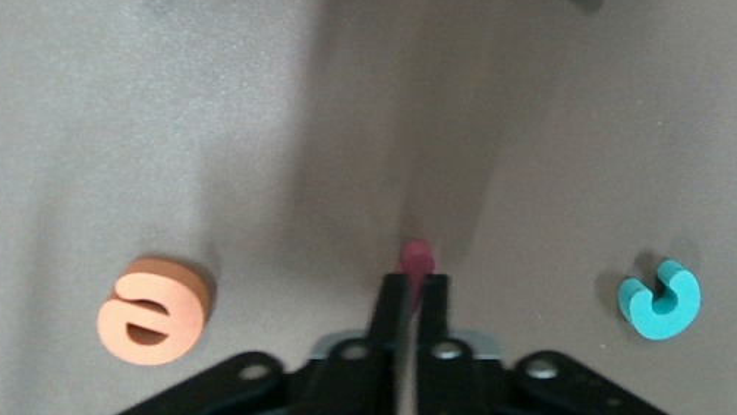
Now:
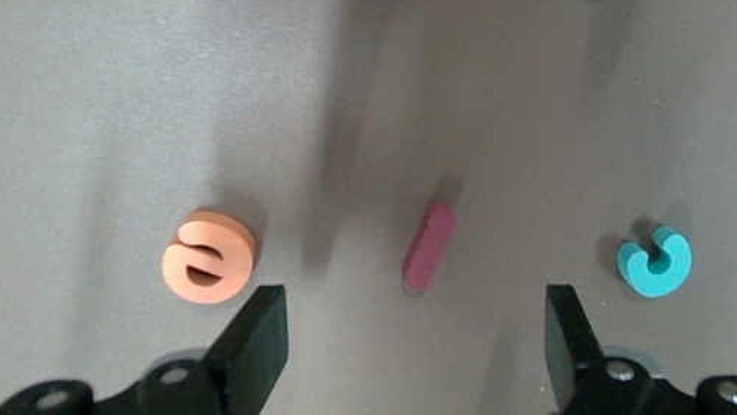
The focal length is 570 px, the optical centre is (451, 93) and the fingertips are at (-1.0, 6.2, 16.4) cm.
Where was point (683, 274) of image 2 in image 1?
[692, 313]
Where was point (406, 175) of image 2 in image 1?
[381, 212]
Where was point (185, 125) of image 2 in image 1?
[122, 162]
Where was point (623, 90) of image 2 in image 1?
[623, 111]
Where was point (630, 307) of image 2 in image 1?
[633, 350]
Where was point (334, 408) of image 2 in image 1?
out of view
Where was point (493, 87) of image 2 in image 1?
[477, 111]
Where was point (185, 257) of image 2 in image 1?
[124, 313]
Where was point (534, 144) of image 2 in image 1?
[524, 173]
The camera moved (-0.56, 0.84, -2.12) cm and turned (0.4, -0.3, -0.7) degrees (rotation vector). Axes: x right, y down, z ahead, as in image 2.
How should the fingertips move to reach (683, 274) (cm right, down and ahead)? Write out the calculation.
In image 1: (692, 313)
Lens distortion: small
Corrected for the turn = (692, 313) rotated by (-0.4, 0.3, 0.7) degrees = (693, 321)
Shift in y = 321 - 274 = 47 px
Pixels from centre = 321 - 93 = 228 px
Depth = (focal length * move down - pixels from centre * move ahead) / shift = (570 * 0.84 - 228 * (-2.12)) / 47 = (478.8 - (-483.36)) / 47 = 962.16 / 47 = 20.5 cm
Right of the camera = (x - centre x) * depth / focal length = (683 - 451) * 20.5 / 570 = 8.3 cm
Down from the camera = (y - centre y) * depth / focal length = (274 - 93) * 20.5 / 570 = 6.5 cm
From the fingertips = (right, down, depth) - fingertips = (8.3, 6.5, 20.5) - (-1.0, 6.2, 16.4) = (9.3, 0.3, 4.1) cm
If I closed now, would that point be between the fingertips? no
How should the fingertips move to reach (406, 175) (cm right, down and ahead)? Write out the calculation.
In image 1: (381, 212)
Lens distortion: small
Corrected for the turn = (381, 212) rotated by (-0.4, 0.3, 0.7) degrees = (382, 215)
Shift in y = 215 - 175 = 40 px
Pixels from centre = 215 - 93 = 122 px
Depth = (focal length * move down - pixels from centre * move ahead) / shift = (570 * 0.84 - 122 * (-2.12)) / 40 = (478.8 - (-258.64)) / 40 = 737.44 / 40 = 18.4 cm
Right of the camera = (x - centre x) * depth / focal length = (406 - 451) * 18.4 / 570 = -1.5 cm
Down from the camera = (y - centre y) * depth / focal length = (175 - 93) * 18.4 / 570 = 2.6 cm
From the fingertips = (right, down, depth) - fingertips = (-1.5, 2.6, 18.4) - (-1.0, 6.2, 16.4) = (-0.5, -3.6, 2.0) cm
If I closed now, would that point be between the fingertips? no
